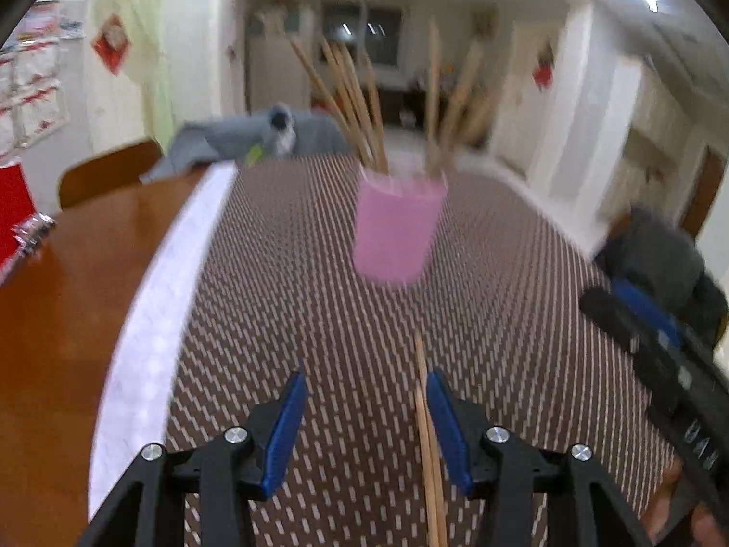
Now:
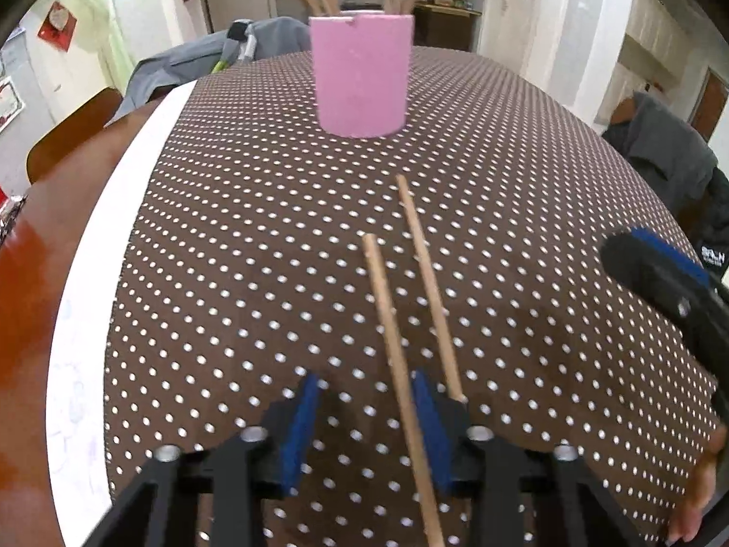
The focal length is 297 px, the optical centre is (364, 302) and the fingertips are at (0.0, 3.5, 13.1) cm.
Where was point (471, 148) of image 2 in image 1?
[479, 309]
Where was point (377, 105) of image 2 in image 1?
[403, 264]
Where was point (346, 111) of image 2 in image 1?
[377, 264]
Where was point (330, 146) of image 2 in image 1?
[361, 289]
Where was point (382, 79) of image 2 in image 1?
[414, 246]
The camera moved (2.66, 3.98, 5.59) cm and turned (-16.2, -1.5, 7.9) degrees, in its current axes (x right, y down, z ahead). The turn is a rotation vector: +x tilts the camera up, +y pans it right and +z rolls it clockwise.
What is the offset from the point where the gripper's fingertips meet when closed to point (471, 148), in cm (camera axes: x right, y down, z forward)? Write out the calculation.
Same point in image 1: (479, 309)
Lens distortion: too large to triangulate
Depth ≈ 21.2 cm
Right of the camera ≈ 9.0 cm
Down from the camera ≈ -12.9 cm
From the fingertips = (right, down, depth) - fingertips = (9.0, -12.9, 21.2) - (0.0, 3.5, 13.1) = (9.0, -16.4, 8.1) cm
If I closed now, would that point be between the fingertips? no
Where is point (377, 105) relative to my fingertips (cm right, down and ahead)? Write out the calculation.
Same point in image 1: (403, 264)
Lens distortion: too large to triangulate
Depth ≈ 19.2 cm
Right of the camera ≈ 1.0 cm
Down from the camera ≈ -15.2 cm
From the fingertips = (right, down, depth) - fingertips = (1.0, -15.2, 19.2) - (0.0, 3.5, 13.1) = (1.0, -18.7, 6.1) cm
If I closed now, would that point be between the fingertips? no
